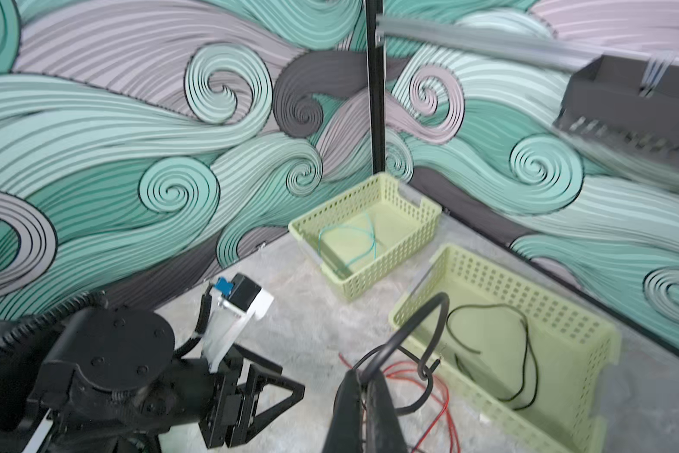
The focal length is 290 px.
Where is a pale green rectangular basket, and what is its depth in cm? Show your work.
Location: (574, 341)
Opposite edges: (478, 410), (558, 296)
Size in pixels = sqrt((558 - 478)^2 + (410 - 296)^2) = 139 px
Real size: about 21.9 cm
Depth = focal length * real size / size in pixels = 290 * 21.9 / 139 = 45.7 cm
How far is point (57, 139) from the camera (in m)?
0.435
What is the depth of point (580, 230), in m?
0.552
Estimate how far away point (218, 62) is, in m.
0.524
